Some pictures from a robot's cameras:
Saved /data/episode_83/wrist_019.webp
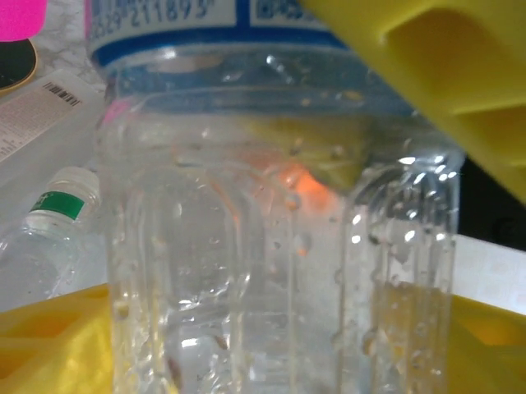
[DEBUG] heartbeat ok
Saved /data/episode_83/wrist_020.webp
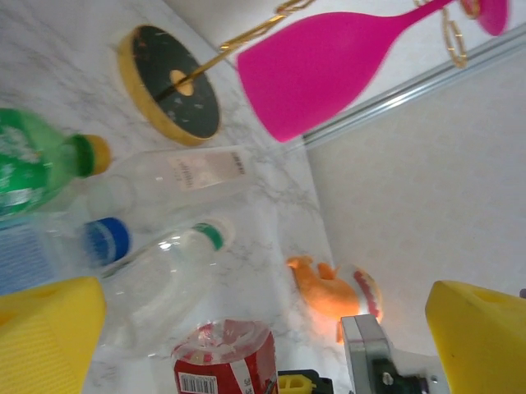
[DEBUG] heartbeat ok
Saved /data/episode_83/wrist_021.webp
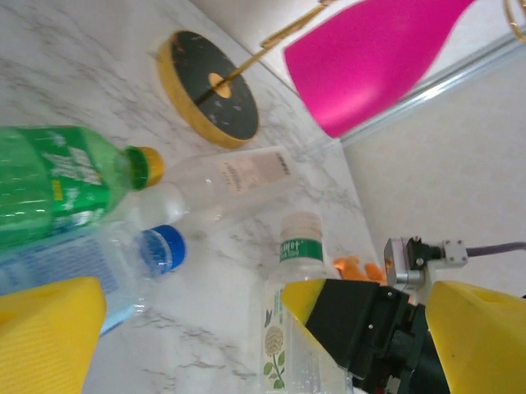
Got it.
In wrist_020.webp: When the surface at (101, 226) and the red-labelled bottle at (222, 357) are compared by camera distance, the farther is the surface at (101, 226).
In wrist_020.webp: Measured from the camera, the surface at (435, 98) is 74 centimeters away.
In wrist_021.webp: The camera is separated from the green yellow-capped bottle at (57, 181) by 15 centimeters.
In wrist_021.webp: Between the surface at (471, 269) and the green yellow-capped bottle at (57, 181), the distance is 70 centimeters.
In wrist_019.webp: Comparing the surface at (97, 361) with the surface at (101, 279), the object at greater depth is the surface at (101, 279).
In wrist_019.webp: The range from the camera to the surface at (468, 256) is 57 centimeters.
